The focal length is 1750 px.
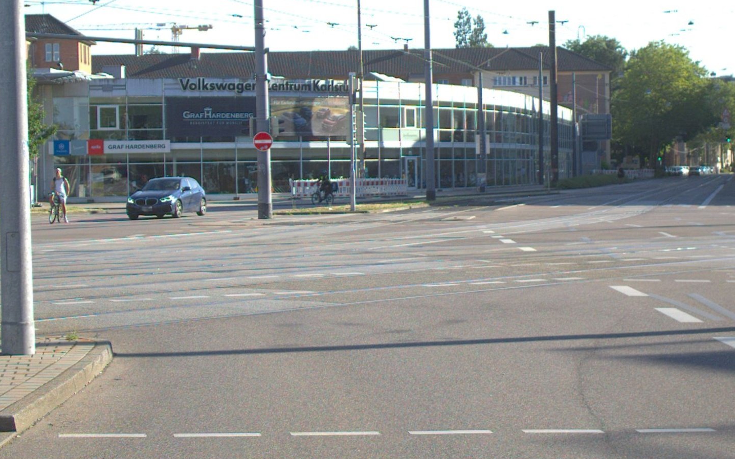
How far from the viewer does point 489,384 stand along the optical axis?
13.2 metres

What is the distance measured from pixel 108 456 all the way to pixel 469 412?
9.71ft

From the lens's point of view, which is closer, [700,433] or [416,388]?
[700,433]

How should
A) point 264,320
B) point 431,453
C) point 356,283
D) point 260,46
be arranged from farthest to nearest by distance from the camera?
point 260,46
point 356,283
point 264,320
point 431,453

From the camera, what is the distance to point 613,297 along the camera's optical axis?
21092mm

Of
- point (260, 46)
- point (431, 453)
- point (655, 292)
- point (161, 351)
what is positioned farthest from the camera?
point (260, 46)

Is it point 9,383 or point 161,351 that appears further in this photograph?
point 161,351

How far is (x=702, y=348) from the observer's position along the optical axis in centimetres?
1600

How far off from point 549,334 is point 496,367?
2.72 meters

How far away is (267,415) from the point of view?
11.5m

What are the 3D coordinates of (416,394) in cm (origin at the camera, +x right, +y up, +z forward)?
(35, -117, 1260)

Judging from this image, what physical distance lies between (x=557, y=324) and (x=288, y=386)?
5.64 m

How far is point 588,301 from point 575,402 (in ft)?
26.8

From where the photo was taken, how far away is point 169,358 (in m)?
14.7

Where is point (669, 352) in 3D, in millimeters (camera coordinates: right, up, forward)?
(2668, -1087, 15559)

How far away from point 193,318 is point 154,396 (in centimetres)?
600

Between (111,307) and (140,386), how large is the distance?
7.01 meters

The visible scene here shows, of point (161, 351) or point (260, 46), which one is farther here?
point (260, 46)

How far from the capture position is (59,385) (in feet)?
39.0

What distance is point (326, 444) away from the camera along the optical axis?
402 inches

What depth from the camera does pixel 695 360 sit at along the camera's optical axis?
14996 millimetres

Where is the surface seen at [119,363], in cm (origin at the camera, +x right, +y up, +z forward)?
(-197, -106, 1392)

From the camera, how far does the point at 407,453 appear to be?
388 inches
